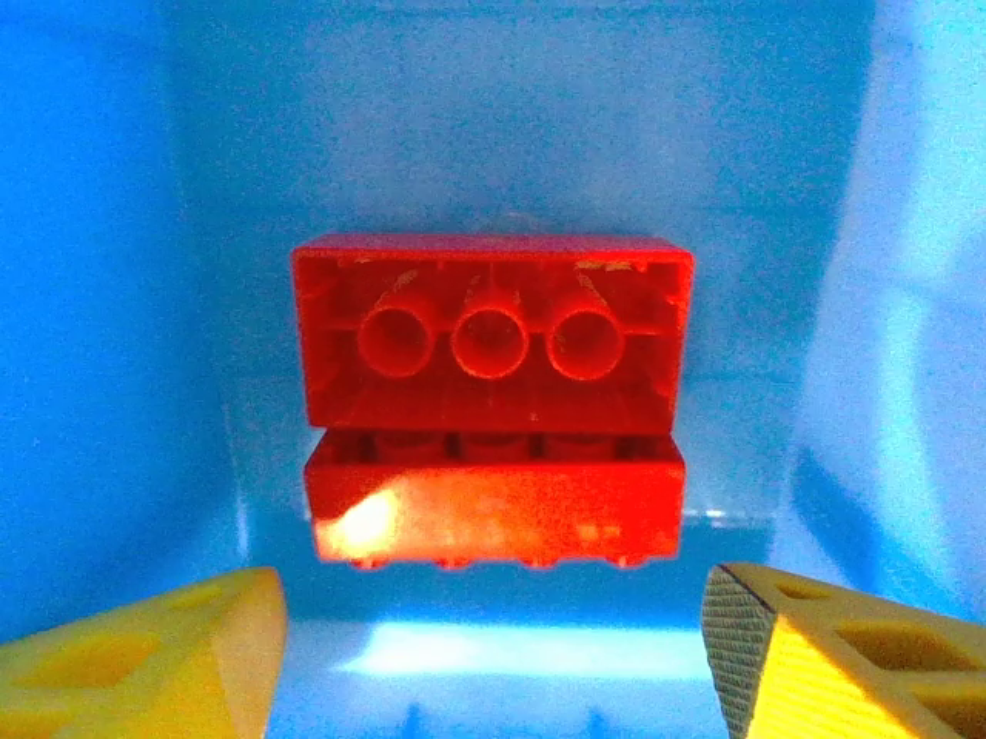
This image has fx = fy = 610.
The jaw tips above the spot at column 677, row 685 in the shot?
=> yes
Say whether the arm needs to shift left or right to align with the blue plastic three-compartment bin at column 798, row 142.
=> right
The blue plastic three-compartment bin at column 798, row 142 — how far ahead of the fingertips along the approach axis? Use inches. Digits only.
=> 2
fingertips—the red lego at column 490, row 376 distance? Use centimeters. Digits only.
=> 3
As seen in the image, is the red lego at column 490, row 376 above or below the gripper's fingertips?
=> above
